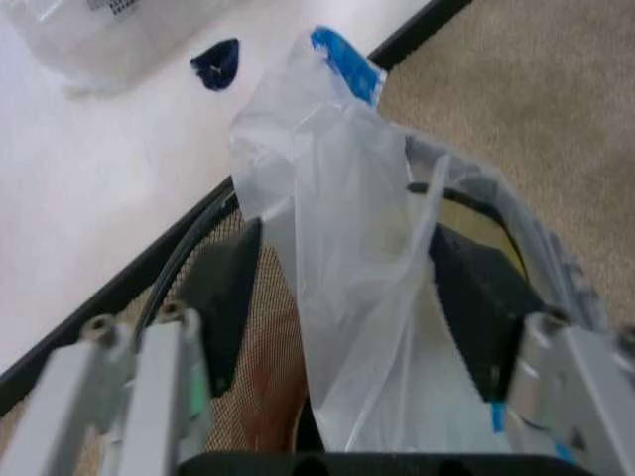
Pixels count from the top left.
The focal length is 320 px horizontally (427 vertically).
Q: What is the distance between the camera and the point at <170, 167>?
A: approx. 458 millimeters
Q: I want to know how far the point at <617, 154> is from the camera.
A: approx. 434 millimeters
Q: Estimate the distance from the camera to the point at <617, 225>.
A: approx. 396 millimeters
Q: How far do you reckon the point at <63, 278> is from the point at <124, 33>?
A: approx. 278 millimeters
